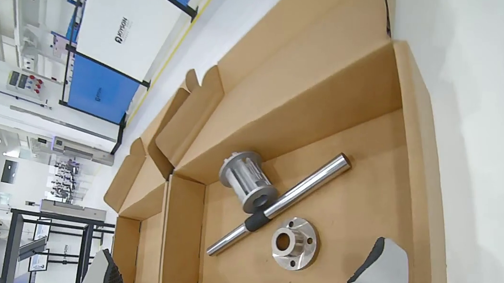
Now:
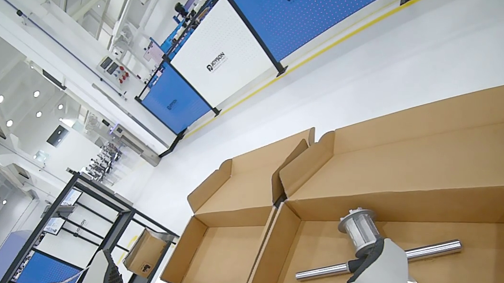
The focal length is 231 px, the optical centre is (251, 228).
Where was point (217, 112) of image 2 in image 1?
[147, 84]
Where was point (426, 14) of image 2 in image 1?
out of view
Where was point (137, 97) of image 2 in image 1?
[61, 101]
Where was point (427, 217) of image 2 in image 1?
[310, 136]
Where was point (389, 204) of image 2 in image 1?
[262, 136]
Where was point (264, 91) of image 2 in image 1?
[189, 42]
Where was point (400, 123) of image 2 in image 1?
[275, 23]
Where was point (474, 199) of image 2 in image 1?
[341, 91]
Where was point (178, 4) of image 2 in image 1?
out of view
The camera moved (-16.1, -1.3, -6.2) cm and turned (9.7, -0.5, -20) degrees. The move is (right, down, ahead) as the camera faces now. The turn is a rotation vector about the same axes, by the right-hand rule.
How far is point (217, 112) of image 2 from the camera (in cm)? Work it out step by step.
Match in image 1: (147, 84)
Lens distortion: too large to triangulate
Depth ≈ 374.0 cm
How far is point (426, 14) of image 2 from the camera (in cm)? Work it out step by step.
Match in image 1: out of view, so can't triangulate
Depth ≈ 163.7 cm
